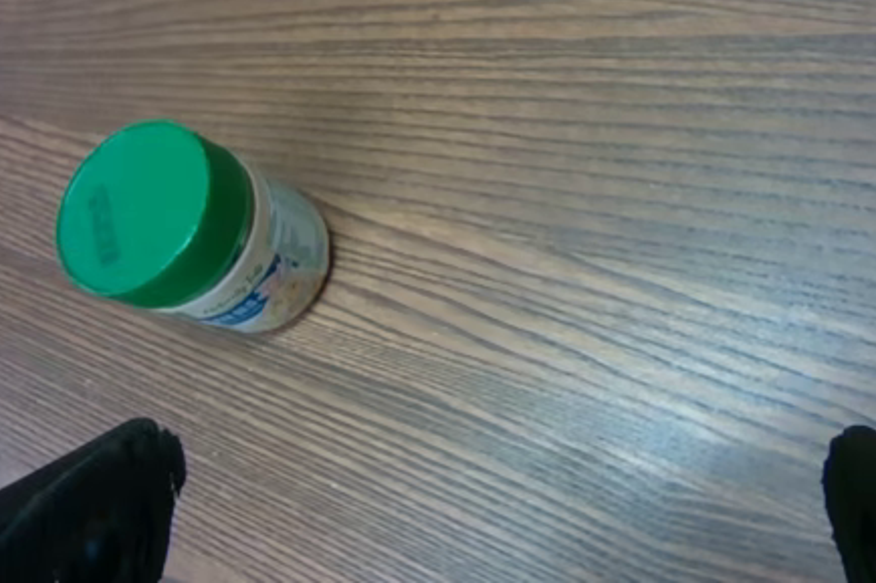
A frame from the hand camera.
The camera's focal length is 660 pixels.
Can you tell me the distance from the gripper's fingers to the jar? Tell me briefly. Answer: 16.5 cm in a straight line.
